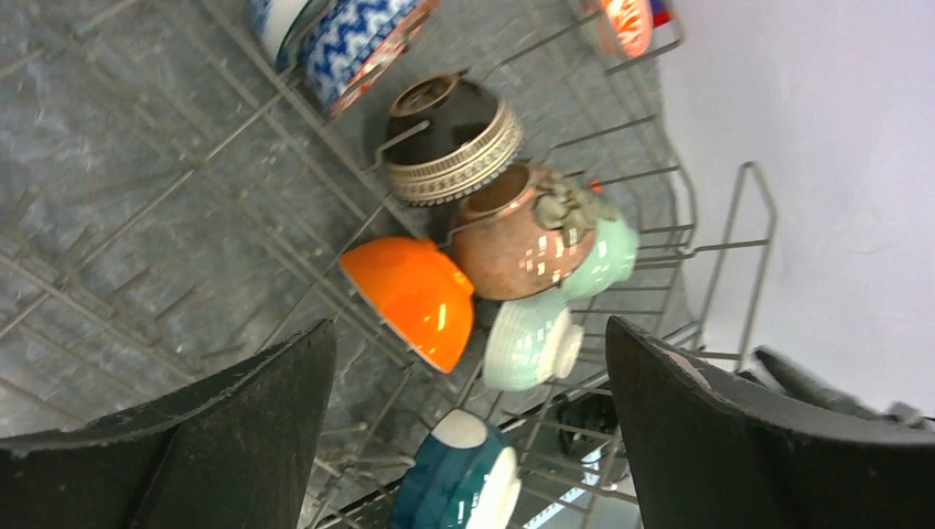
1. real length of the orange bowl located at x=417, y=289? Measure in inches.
3.8 inches
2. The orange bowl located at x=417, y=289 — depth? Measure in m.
0.315 metres
